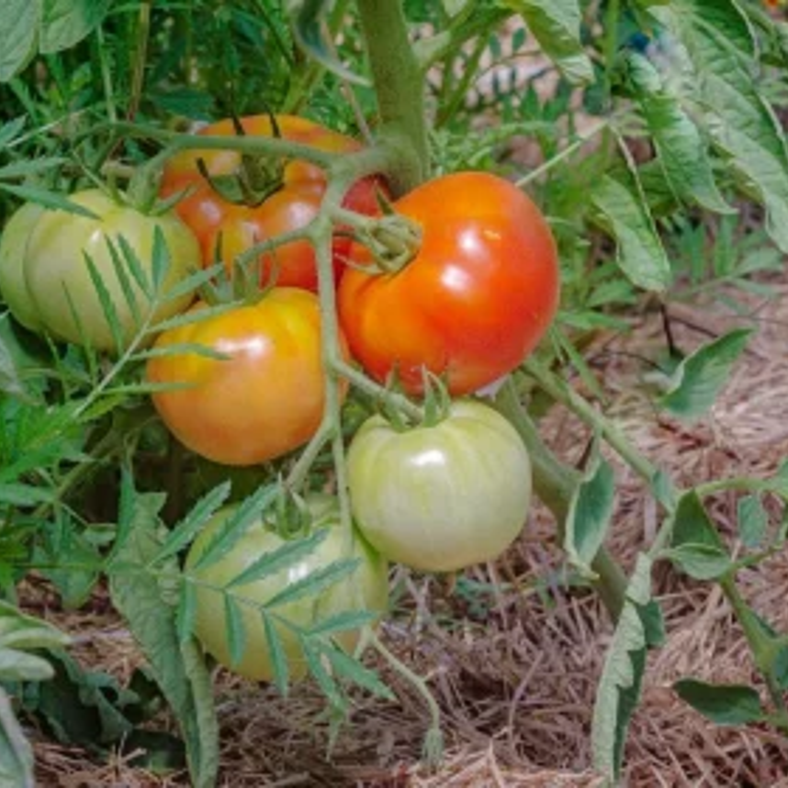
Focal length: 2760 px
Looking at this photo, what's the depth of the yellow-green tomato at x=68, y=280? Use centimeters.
93.2
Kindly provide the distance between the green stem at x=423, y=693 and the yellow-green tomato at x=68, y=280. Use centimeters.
18.3
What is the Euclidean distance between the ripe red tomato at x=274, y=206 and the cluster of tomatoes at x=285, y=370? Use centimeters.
7.4
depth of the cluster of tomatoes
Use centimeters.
90.3
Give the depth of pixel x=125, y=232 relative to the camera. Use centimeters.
92.8
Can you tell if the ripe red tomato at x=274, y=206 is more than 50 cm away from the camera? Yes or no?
Yes.
